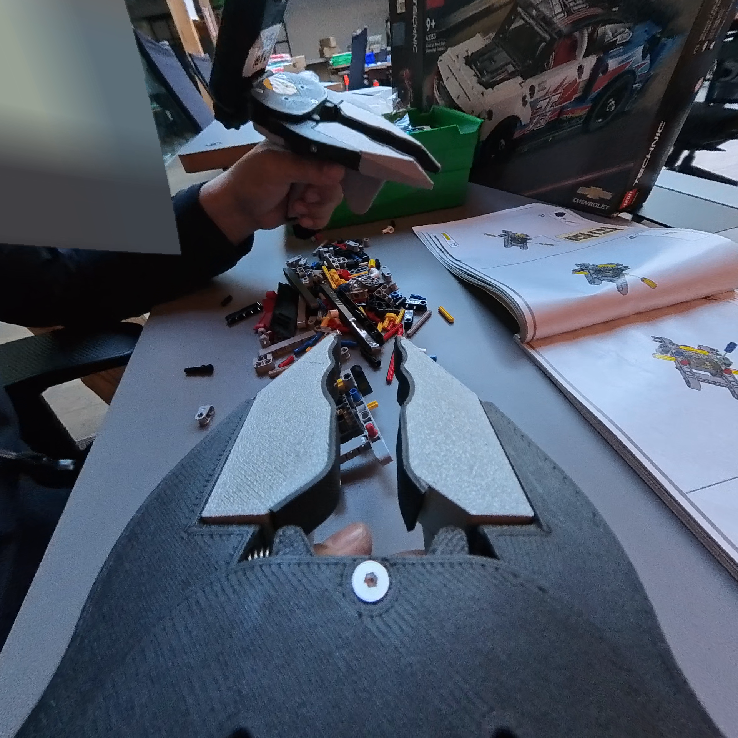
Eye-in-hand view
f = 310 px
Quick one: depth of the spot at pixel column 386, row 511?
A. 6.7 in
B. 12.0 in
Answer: A
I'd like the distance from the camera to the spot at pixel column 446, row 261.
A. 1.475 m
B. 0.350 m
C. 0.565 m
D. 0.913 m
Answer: B
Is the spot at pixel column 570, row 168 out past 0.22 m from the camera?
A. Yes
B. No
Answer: A
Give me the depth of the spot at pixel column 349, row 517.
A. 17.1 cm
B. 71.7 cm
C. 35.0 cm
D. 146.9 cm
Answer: A
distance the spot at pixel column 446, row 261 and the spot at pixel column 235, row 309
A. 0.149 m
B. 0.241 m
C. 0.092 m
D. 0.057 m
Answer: B
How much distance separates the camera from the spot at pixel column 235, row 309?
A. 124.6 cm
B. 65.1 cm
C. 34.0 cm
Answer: C
